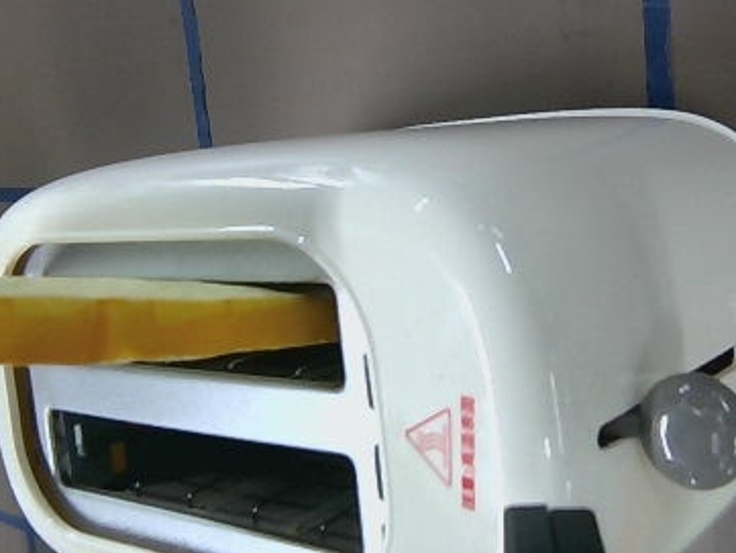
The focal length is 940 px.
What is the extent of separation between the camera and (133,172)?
269 mm

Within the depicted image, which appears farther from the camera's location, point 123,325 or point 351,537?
point 351,537

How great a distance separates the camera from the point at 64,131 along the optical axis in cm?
56.3

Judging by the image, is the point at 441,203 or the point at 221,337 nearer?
the point at 441,203

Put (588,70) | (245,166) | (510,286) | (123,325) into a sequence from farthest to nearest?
1. (588,70)
2. (245,166)
3. (123,325)
4. (510,286)

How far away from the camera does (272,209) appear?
8.79 inches

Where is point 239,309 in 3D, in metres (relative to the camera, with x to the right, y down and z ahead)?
(-0.030, 0.007, 0.228)

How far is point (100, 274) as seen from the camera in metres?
0.284

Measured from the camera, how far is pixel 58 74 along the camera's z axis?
55.3cm

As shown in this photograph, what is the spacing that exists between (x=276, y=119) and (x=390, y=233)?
26.0cm

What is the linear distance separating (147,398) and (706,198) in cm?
16.6

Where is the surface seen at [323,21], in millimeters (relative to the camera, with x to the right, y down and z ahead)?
(-20, -112, 414)

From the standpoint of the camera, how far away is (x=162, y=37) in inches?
19.18

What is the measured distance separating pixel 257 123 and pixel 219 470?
0.663ft

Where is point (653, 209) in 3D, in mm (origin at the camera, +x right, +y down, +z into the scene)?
(70, -16, 224)

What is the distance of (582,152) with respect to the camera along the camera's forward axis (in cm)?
22.4

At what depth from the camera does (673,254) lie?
22.3 cm

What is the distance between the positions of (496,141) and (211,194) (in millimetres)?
72

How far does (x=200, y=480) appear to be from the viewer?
302mm

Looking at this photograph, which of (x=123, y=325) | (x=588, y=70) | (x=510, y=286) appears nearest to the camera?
(x=510, y=286)

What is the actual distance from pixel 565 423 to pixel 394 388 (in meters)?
0.040

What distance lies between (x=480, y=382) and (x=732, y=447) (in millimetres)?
53

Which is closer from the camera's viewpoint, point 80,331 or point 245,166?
point 80,331
